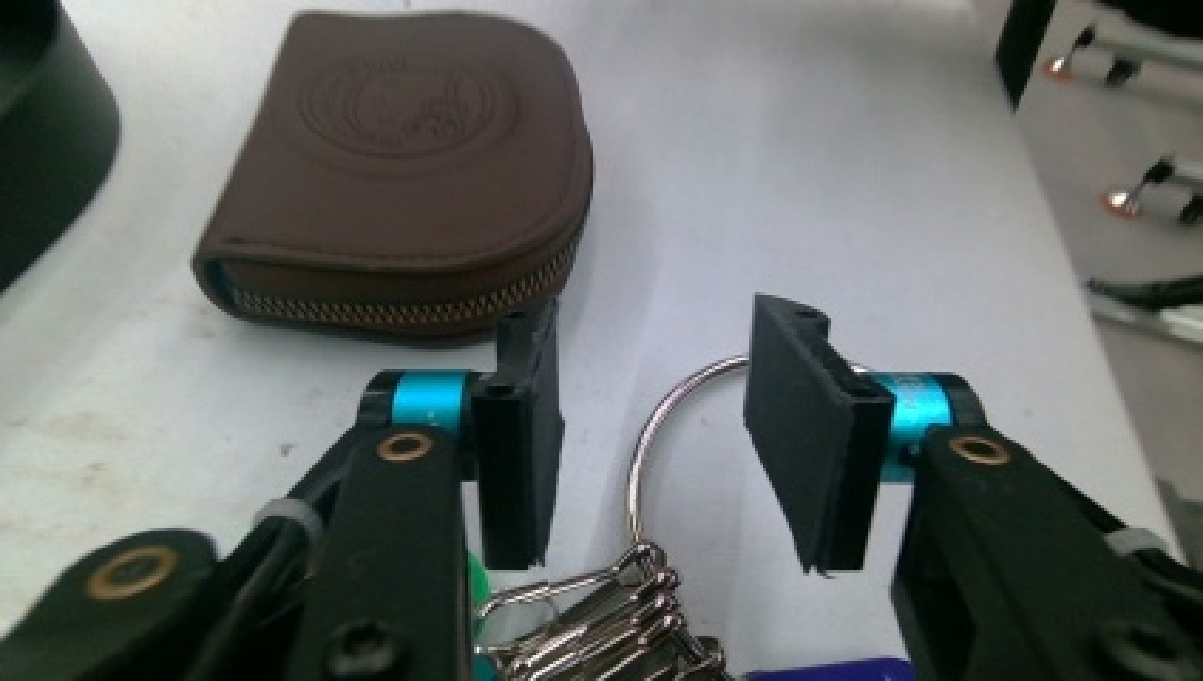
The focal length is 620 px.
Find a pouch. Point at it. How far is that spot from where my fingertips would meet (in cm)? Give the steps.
Where the fingertips would meet: at (654, 381), depth ≈ 11.4 cm
Pouch: at (398, 219), depth ≈ 13.3 cm
Ahead = object depth - fingertip depth = 13.3 - 11.4 = 1.9 cm
Right of the fingertips ≈ -5.3 cm
Down from the fingertips ≈ -3.3 cm
Straight-line distance = √(ahead² + right² + down²) = √(1.9² + (-5.3)² + (-3.3)²) = 6.5 cm
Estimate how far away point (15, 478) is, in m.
0.119
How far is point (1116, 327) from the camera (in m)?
1.106
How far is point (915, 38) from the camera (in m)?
0.270
